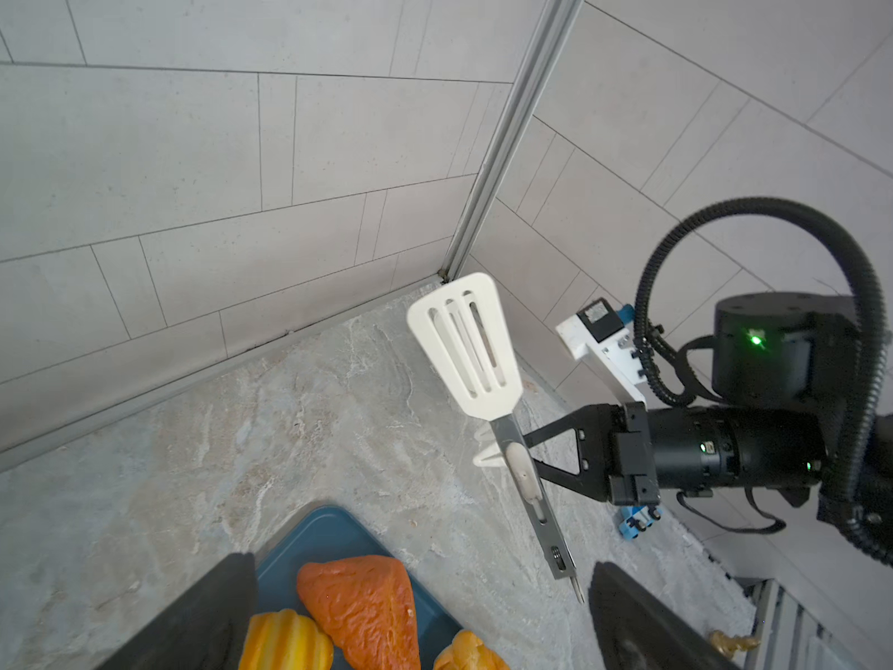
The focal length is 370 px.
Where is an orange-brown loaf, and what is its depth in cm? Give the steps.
Pixel: (354, 594)
Opposite edges: (316, 621), (414, 610)
Span in the image = √((414 - 316)² + (621 - 610)²) = 99 px
Real span ≈ 9.9 cm
Depth = focal length · real span / span in the image = 370 · 9.9 / 99 = 37.0 cm
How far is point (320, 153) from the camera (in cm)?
42.4
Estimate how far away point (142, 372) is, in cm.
46.1
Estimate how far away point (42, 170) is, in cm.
27.9
